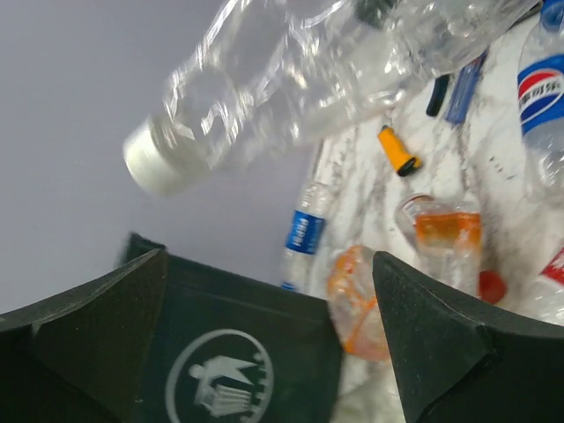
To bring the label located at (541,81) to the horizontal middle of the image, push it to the left.
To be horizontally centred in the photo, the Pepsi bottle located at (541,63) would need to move left.
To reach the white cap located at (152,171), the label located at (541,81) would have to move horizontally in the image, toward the left.
